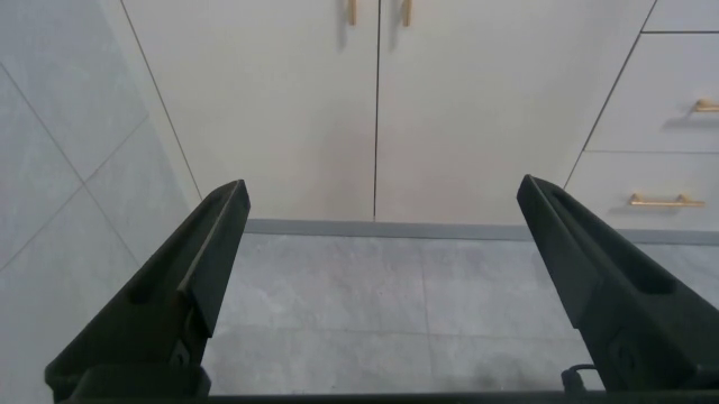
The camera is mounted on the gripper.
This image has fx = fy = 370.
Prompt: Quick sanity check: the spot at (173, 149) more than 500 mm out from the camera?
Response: Yes.

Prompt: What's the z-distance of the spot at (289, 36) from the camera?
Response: 600 mm.

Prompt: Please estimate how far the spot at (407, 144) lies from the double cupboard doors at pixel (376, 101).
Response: 115 mm.

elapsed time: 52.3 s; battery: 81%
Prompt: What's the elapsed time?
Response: 52.3 s

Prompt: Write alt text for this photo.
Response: A robot gripper's view of pale cabinets and a grey tiled floor.

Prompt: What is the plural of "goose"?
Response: Geese

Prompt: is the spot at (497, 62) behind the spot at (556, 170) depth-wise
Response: No.

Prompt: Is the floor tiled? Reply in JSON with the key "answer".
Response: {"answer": "yes"}

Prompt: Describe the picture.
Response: Two black gripper fingers reach over a grey tiled floor in front of white cabinets with gold-coloured handles.

